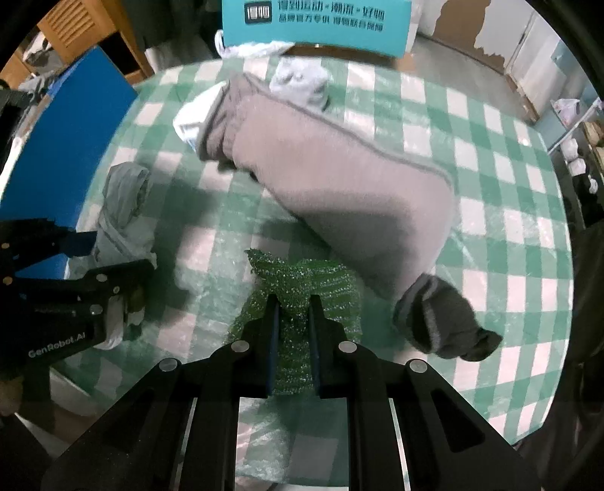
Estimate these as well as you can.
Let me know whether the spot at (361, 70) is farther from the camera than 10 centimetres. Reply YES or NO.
YES
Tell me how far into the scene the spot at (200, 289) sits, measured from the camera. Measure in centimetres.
~16.6 centimetres
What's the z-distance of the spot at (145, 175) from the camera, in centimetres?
~12.1 centimetres
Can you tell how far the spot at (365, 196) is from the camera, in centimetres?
~13.5 centimetres
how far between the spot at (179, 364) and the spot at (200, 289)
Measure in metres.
~0.104 metres
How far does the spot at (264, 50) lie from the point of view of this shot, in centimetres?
~31.7 centimetres
